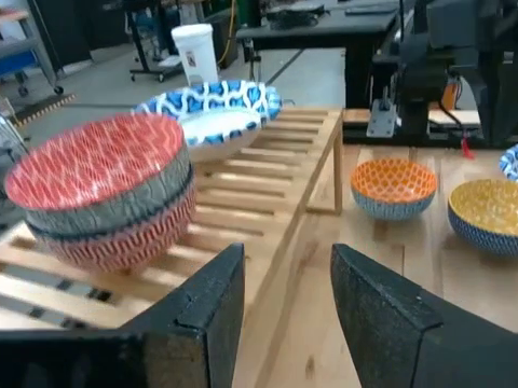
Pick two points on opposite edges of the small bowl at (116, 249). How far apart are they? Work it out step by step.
Real span ~ 9.5 cm
Edges: (55, 255), (192, 215)
Span in the image = sqrt((192 - 55)**2 + (255 - 215)**2) = 143 px
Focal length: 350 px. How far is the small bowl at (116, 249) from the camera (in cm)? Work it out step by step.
Distance from the camera = focal length * real span / span in the image = 350 * 9.5 / 143 = 23.3 cm
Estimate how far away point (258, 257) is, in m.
0.26
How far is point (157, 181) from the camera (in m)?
0.22
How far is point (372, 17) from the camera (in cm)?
107.0
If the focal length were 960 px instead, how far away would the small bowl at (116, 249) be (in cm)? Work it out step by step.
Distance from the camera = focal length * real span / span in the image = 960 * 9.5 / 143 = 63.8 cm
